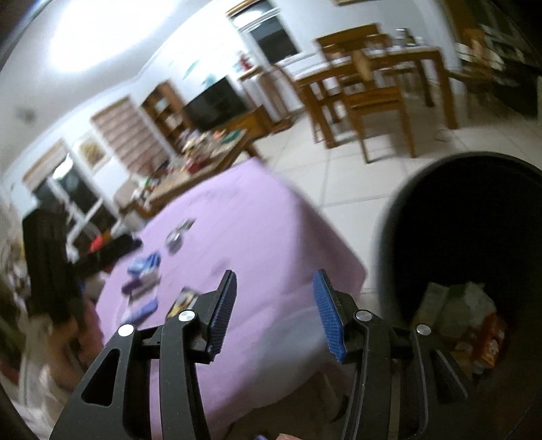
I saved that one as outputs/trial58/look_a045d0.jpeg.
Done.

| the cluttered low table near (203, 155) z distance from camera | 2.02 m |
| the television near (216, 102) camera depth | 3.12 m |
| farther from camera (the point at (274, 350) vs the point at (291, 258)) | The point at (291, 258) |
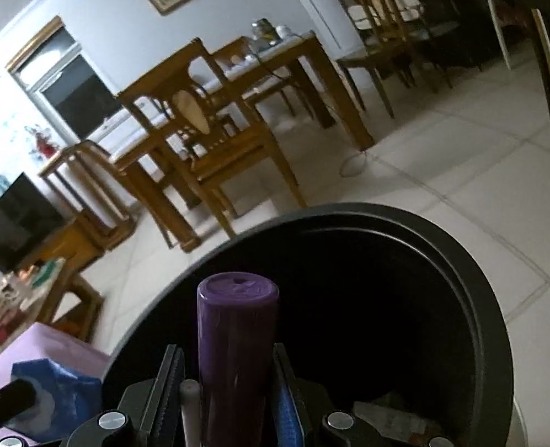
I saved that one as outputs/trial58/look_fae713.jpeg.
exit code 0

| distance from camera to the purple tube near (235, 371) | 0.09 m |
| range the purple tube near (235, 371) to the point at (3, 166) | 4.37 m |
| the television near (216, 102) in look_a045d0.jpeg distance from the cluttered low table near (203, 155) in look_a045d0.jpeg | 1.84 m |
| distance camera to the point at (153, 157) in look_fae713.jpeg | 2.57 m |
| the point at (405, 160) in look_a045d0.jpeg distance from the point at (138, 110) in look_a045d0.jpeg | 4.94 m |
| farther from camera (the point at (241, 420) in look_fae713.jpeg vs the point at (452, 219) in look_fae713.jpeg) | The point at (452, 219) in look_fae713.jpeg |
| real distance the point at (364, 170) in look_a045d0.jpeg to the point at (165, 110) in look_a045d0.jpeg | 4.15 m |
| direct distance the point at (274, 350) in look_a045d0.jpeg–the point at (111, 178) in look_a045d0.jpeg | 4.24 m |
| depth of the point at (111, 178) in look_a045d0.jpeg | 2.98 m |
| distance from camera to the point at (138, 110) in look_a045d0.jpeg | 3.37 m |
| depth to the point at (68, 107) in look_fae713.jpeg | 3.14 m |
